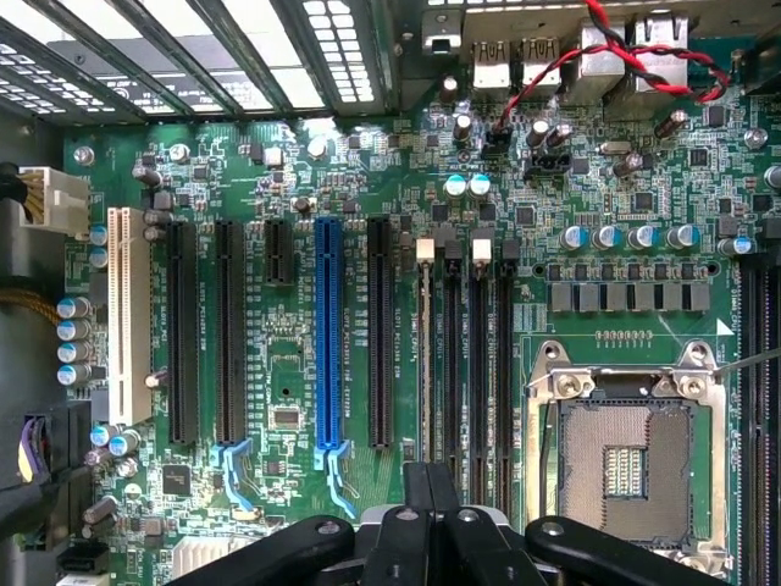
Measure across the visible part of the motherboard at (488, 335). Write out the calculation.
True span ≈ 26.9 cm
Endpoints: (66, 337), (739, 335)
Span in the image = √((739 - 66)² + (337 - 335)²) = 673 px
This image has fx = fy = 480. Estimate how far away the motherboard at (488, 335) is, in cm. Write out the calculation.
Distance = focal length × true span / span in the image = 480 × 26.9 / 673 = 19.2 cm
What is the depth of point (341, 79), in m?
0.164
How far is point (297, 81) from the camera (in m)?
0.169
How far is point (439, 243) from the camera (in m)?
0.191
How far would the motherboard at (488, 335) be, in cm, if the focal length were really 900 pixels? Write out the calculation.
Distance = focal length × true span / span in the image = 900 × 26.9 / 673 = 36.0 cm
